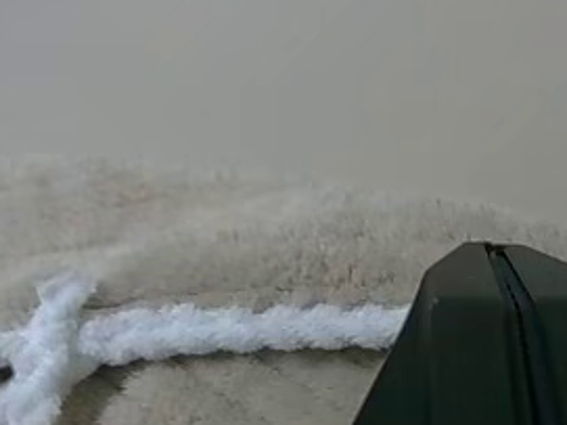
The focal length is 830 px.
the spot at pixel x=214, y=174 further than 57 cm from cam No
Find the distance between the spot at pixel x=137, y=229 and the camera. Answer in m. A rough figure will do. 0.23 m
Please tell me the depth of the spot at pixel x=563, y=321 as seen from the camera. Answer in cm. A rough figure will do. 7 cm
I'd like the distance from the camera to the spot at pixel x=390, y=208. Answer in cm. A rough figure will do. 21 cm
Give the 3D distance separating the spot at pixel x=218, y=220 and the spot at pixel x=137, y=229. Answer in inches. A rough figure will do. 1 in
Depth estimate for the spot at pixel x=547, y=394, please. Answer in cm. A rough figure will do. 6 cm
